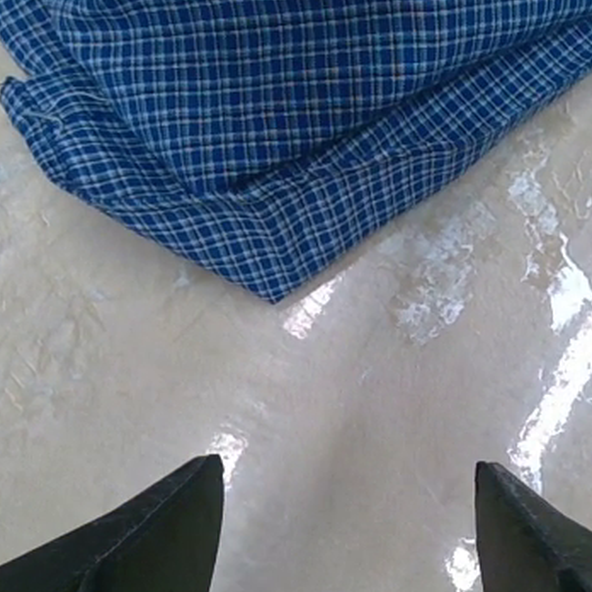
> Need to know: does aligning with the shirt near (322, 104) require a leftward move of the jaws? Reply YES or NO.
YES
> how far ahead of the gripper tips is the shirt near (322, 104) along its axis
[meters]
Estimated 0.128m.
